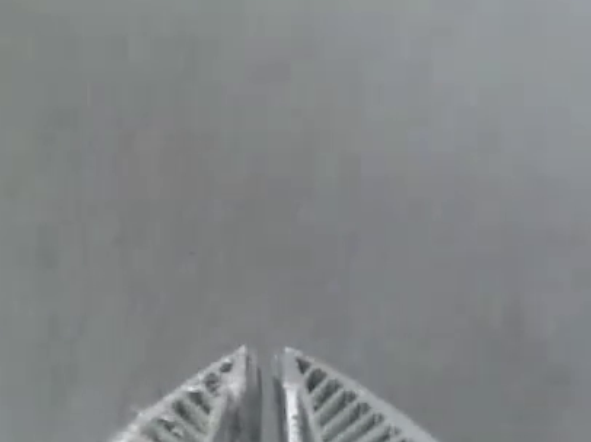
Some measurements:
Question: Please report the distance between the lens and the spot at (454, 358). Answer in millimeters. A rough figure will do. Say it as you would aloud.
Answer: two hundred thirty-five millimetres

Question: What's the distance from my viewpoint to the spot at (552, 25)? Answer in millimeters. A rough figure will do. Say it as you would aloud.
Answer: three hundred forty-five millimetres

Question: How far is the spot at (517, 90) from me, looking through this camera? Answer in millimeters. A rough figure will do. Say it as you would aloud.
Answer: three hundred fifteen millimetres

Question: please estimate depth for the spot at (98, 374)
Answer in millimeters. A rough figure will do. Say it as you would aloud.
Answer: two hundred millimetres

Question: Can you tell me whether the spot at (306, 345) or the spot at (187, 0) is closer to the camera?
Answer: the spot at (306, 345)

